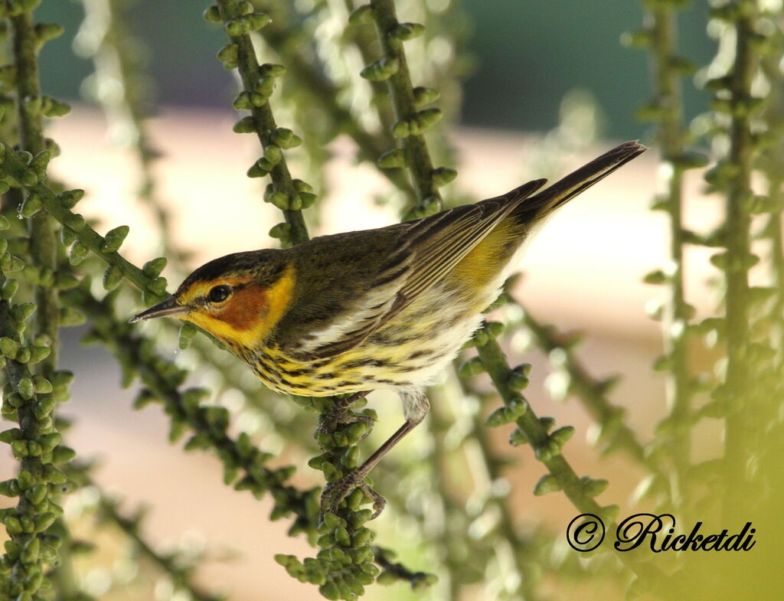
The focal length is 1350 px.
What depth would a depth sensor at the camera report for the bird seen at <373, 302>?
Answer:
31.0 cm
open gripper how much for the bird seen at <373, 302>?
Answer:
4.7 cm
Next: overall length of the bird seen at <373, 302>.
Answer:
12.5 cm
